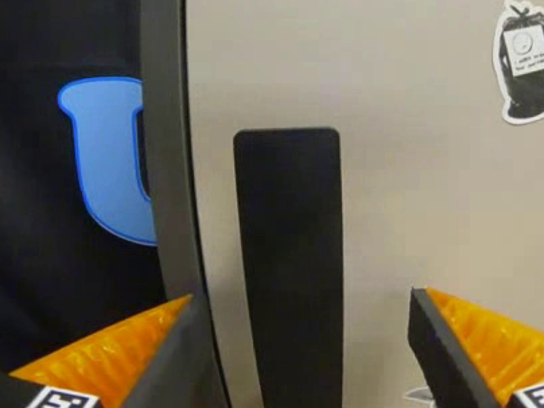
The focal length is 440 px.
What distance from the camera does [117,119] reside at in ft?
2.105

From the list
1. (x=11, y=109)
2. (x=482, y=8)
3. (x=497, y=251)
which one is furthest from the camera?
(x=11, y=109)

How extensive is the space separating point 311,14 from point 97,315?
0.739 m

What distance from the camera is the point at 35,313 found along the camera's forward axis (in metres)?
0.731

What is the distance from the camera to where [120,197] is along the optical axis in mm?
663

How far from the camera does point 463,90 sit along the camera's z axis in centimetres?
15.9

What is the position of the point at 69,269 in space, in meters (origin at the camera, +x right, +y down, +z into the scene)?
(-0.348, 0.146, 0.707)

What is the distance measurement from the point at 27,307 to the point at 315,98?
2.608 feet

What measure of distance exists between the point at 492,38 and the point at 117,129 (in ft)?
1.952

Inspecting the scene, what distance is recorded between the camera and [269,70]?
0.527 feet

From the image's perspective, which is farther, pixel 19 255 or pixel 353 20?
pixel 19 255

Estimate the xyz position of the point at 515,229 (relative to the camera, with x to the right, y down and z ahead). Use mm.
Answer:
(107, 18, 177)

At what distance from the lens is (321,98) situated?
16.3 cm

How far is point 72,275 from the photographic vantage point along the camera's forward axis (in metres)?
0.709

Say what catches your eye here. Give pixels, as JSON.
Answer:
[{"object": "largest", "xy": [537, 61]}]

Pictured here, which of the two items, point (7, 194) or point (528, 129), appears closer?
point (528, 129)

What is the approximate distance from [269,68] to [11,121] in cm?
66.2

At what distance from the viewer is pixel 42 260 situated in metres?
0.702
